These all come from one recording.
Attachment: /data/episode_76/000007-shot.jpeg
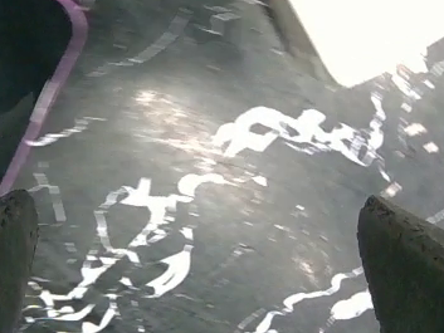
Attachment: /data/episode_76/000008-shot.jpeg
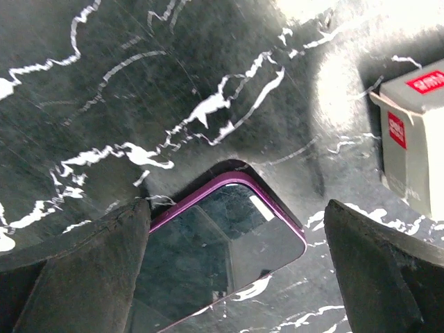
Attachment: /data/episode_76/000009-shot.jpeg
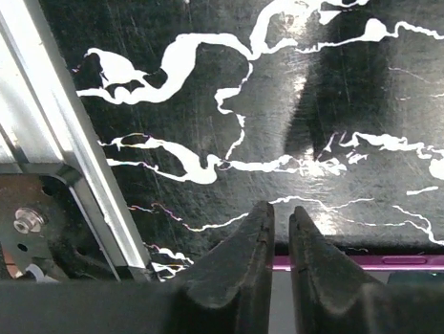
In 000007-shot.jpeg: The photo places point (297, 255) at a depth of 242 millimeters.
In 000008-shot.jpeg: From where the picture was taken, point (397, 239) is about 90 millimeters away.
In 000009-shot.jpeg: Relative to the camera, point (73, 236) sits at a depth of 239 millimeters.
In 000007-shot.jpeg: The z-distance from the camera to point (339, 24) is 160 millimeters.
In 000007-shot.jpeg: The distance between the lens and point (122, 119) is 203 millimeters.
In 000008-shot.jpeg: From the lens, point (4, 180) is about 143 millimeters away.
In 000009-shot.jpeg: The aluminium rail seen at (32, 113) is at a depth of 199 millimeters.
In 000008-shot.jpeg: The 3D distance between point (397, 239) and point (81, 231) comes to 103 millimeters.
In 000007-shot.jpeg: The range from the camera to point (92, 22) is 185 millimeters.
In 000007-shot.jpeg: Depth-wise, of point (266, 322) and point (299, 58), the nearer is point (299, 58).
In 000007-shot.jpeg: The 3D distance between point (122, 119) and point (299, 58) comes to 69 millimeters.
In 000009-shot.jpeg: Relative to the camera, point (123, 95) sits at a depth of 172 millimeters.
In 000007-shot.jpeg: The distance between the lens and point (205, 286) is 245 millimeters.
